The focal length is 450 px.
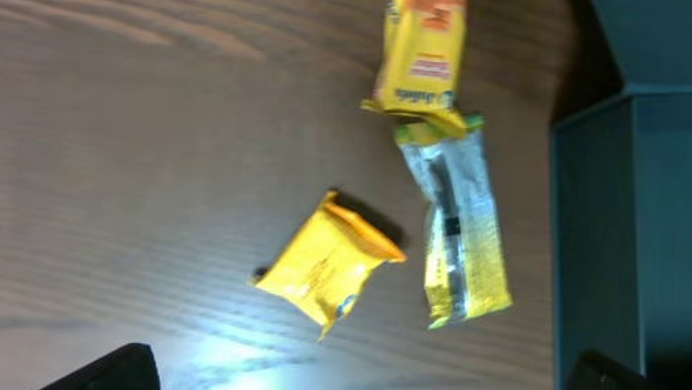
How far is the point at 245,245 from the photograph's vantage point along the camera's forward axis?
28.2cm

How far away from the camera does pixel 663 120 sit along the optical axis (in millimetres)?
254

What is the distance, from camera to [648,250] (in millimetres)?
279

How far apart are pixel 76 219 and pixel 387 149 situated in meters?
0.200

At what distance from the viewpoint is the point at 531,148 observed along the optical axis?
284mm

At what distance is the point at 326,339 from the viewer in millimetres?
280

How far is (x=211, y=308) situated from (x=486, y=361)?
7.01 inches

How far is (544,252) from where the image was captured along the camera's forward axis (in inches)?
11.05

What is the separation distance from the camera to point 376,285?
0.281 meters

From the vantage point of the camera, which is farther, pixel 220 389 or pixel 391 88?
pixel 220 389

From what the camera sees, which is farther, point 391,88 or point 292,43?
point 292,43

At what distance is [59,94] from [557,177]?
12.52 inches

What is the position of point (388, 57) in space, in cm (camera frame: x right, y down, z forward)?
(2.5, -8.0, 26.1)

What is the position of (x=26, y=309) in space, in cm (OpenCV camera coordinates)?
(-20.1, 7.2, 28.2)

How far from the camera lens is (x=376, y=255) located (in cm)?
25.8

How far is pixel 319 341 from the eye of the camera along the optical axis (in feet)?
0.919

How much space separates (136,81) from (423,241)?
0.677 ft

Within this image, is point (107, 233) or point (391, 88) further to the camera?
point (107, 233)

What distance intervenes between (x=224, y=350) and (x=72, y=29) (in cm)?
22.3

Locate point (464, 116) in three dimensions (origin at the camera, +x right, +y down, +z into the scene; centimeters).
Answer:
(7.5, -5.0, 28.3)

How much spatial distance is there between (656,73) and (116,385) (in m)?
0.247
